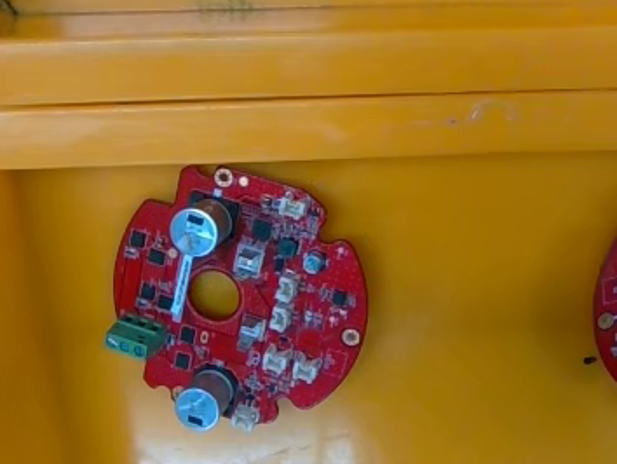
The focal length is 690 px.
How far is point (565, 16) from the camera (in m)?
0.210
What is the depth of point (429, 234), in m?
0.244
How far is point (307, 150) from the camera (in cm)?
16.8
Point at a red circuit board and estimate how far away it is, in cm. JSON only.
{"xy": [147, 264], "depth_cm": 24.1}
